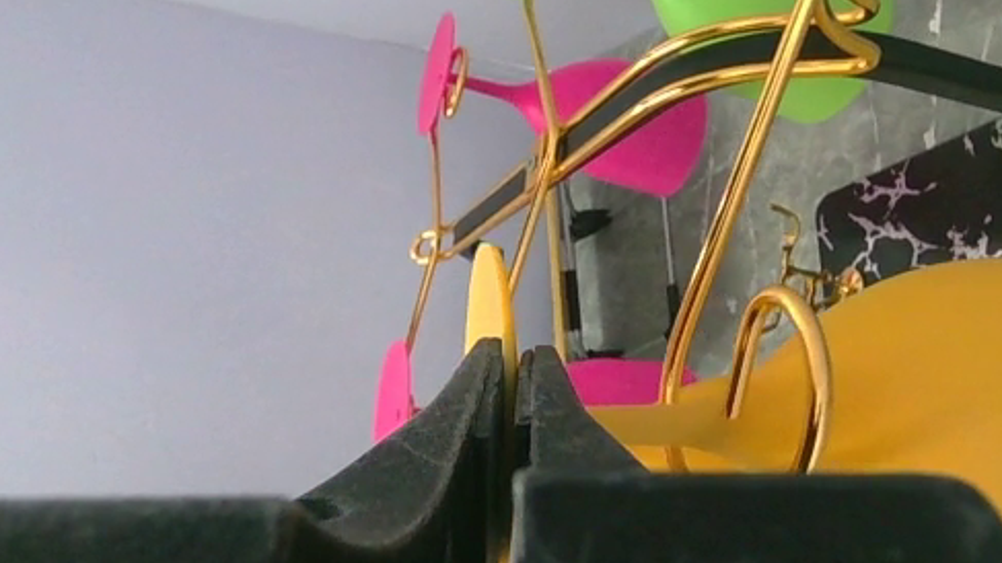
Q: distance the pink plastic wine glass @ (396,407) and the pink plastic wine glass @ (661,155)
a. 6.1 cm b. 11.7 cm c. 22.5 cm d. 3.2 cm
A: c.
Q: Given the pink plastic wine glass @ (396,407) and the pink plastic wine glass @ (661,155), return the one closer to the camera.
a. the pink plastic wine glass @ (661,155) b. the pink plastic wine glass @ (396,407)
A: b.
